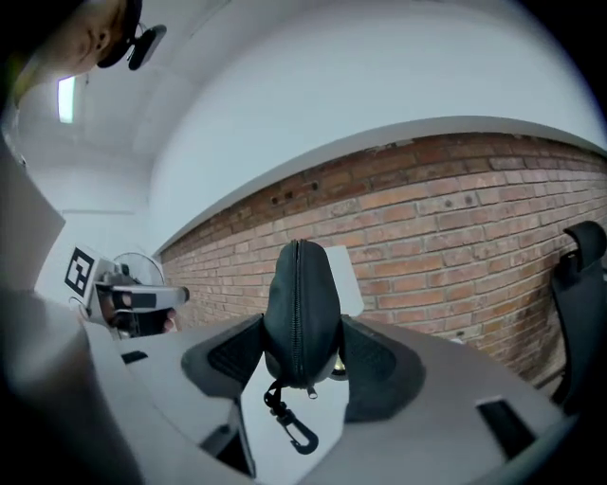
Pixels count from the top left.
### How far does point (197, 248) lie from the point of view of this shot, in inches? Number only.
38

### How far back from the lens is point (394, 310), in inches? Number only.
16

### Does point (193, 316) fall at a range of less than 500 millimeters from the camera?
Nope.

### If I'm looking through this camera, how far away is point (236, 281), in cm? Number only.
76

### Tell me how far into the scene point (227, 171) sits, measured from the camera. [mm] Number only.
554

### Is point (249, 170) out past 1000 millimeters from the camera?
Nope.

